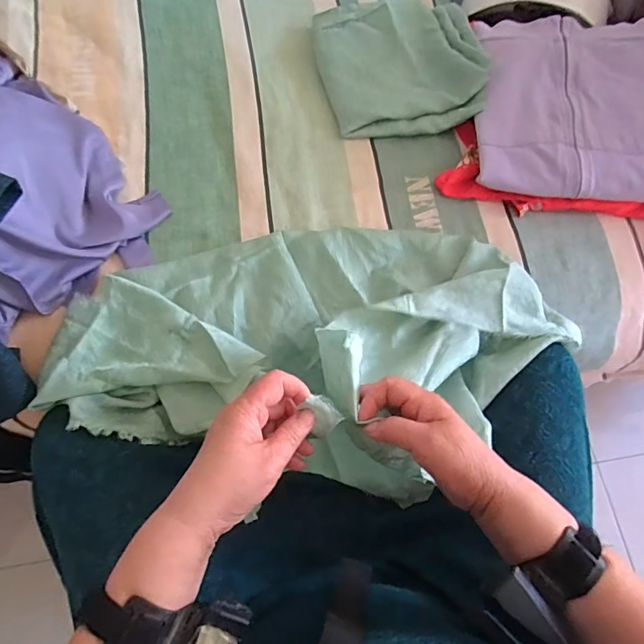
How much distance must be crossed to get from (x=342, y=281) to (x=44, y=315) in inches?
14.86

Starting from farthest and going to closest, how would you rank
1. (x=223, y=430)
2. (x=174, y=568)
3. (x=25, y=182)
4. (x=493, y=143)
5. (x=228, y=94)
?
1. (x=228, y=94)
2. (x=493, y=143)
3. (x=25, y=182)
4. (x=223, y=430)
5. (x=174, y=568)

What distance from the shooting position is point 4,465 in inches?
24.34

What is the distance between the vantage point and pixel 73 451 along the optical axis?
20.32 inches

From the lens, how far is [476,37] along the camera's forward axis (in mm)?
700

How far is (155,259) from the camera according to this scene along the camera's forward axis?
2.052 ft

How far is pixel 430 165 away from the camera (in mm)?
679

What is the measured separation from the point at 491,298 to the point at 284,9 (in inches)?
23.80

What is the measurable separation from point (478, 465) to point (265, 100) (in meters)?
0.61

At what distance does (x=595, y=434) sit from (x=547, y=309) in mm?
703

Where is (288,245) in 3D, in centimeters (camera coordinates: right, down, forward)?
(-4.4, -10.3, 62.3)

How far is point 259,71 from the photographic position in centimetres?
73.4

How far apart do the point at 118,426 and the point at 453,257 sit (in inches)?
18.37

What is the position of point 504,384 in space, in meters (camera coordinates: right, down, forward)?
(0.221, 0.075, 0.552)

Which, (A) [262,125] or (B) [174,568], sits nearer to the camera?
(B) [174,568]

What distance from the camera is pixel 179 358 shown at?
56.0 cm

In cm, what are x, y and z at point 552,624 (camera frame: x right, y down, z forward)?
(16.7, 21.9, 32.9)

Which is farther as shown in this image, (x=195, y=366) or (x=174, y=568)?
(x=195, y=366)

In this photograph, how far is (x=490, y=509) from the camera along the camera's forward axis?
35.7cm

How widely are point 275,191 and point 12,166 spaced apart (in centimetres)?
31.9

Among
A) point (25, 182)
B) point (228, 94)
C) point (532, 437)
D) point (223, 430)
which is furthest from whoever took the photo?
point (228, 94)

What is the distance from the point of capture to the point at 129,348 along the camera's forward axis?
22.45 inches

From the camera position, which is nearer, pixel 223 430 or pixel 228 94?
pixel 223 430
